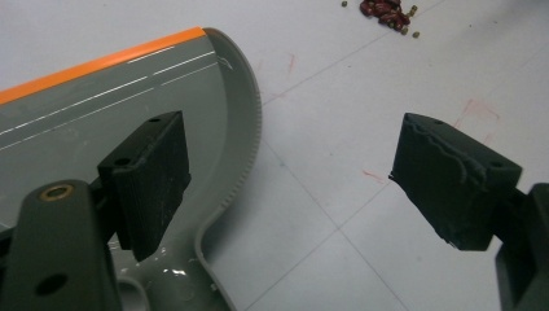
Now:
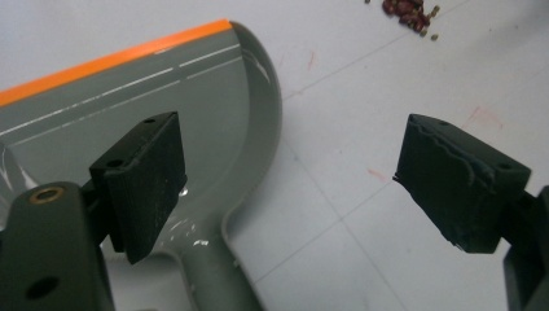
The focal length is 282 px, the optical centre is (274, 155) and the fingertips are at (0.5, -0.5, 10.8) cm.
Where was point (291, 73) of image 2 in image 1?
[271, 76]
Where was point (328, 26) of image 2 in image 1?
[306, 29]
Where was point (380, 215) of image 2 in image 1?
[381, 221]
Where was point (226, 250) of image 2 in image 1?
[203, 272]
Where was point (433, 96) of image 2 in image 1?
[422, 91]
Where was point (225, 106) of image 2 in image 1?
[202, 114]
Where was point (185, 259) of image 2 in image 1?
[152, 289]
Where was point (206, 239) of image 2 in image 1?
[179, 262]
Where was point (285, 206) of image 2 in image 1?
[273, 218]
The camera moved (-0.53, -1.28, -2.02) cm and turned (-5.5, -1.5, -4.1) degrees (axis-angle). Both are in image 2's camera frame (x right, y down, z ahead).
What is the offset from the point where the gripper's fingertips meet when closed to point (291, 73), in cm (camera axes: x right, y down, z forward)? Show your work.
In image 1: (271, 76)
Lens distortion: small
Corrected for the turn = (271, 76) rotated by (5.5, 1.5, 4.1) degrees = (285, 46)
Shift in y = 46 - 73 = -27 px
Pixels from centre = 46 - 155 = -109 px
Depth = (focal length · move down - pixels from centre · move ahead) / shift = (282 · (-1.28) - (-109) · (-2.02)) / (-27) = (-360.96 - 220.18) / (-27) = -581.14 / (-27) = 21.5 cm
Right of the camera = (x - centre x) · depth / focal length = (291 - 274) · 21.5 / 282 = 1.3 cm
Down from the camera = (y - centre y) · depth / focal length = (73 - 155) · 21.5 / 282 = -6.3 cm
Offset = (right, down, depth) - fingertips = (1.3, -6.3, 21.5) - (0.5, -0.5, 10.8) = (0.8, -5.8, 10.7) cm
Would the fingertips close on that exact spot? no
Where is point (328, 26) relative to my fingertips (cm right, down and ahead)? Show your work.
In image 1: (306, 29)
Lens distortion: small
Corrected for the turn = (306, 29) rotated by (5.5, 1.5, 4.1) degrees = (326, -3)
Shift in y = -3 - 26 = -29 px
Pixels from centre = -3 - 155 = -158 px
Depth = (focal length · move down - pixels from centre · move ahead) / shift = (282 · (-1.28) - (-158) · (-2.02)) / (-29) = (-360.96 - 319.16) / (-29) = -680.12 / (-29) = 23.5 cm
Right of the camera = (x - centre x) · depth / focal length = (328 - 274) · 23.5 / 282 = 4.5 cm
Down from the camera = (y - centre y) · depth / focal length = (26 - 155) · 23.5 / 282 = -10.8 cm
Offset = (right, down, depth) - fingertips = (4.5, -10.8, 23.5) - (0.5, -0.5, 10.8) = (4.0, -10.3, 12.7) cm
Would the fingertips close on that exact spot? no
